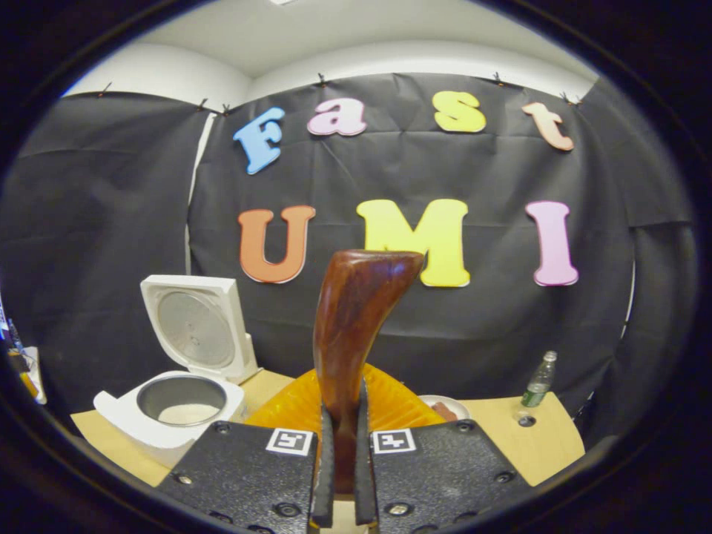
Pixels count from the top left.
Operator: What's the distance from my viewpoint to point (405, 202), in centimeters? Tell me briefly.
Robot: The camera is separated from point (405, 202) by 74.8 centimeters.
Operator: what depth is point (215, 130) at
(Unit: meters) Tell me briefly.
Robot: Point (215, 130) has a depth from the camera of 0.806 meters.
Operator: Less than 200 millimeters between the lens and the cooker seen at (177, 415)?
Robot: No.
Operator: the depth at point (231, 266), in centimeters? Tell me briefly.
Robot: Along the camera's viewing axis, point (231, 266) is 80.5 centimeters out.
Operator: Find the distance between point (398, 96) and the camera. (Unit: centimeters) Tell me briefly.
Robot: Point (398, 96) is at a depth of 73.0 centimeters.
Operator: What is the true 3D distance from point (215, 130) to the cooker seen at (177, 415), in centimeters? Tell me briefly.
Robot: Straight-line distance, point (215, 130) to the cooker seen at (177, 415): 125.9 centimeters.
